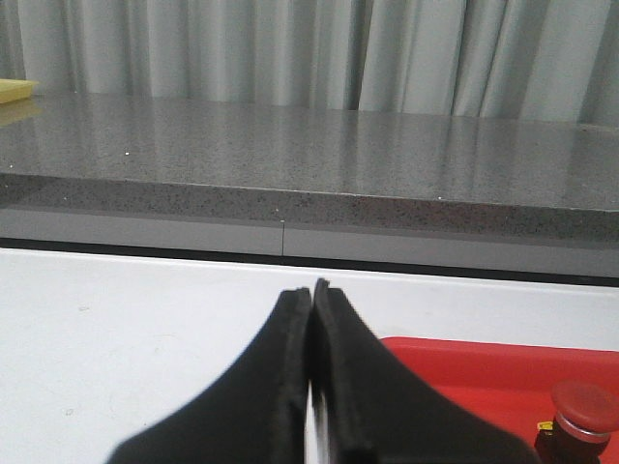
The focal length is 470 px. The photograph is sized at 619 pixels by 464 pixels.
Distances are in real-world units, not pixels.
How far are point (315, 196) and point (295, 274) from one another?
96mm

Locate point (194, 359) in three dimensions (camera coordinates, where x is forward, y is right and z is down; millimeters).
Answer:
(409, -99, 128)

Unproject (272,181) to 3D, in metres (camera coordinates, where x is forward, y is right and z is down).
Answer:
(0.568, -0.046, -0.035)

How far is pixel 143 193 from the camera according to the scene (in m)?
0.55

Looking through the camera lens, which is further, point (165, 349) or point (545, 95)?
point (545, 95)

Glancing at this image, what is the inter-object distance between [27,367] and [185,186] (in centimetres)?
23.6

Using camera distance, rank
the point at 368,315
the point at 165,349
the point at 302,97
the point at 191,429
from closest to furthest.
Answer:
1. the point at 191,429
2. the point at 165,349
3. the point at 368,315
4. the point at 302,97

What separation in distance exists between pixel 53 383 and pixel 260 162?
0.36 meters

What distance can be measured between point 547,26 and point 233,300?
0.99 metres

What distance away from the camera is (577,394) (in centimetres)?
27.7

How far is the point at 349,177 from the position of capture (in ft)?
1.97

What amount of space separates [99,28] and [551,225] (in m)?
1.05

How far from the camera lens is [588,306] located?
1.702 feet

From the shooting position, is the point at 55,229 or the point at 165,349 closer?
the point at 165,349

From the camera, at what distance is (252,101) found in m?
1.17

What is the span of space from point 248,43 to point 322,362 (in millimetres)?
1117

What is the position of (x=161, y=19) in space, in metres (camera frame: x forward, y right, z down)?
(1.090, -0.340, -0.435)

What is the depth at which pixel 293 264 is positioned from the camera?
1.917 ft

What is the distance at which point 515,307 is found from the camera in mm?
511

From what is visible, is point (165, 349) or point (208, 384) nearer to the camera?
point (208, 384)

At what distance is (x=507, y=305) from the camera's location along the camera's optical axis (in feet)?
1.69

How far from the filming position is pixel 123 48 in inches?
45.37

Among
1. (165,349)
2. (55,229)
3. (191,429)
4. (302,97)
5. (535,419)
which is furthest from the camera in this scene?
(302,97)
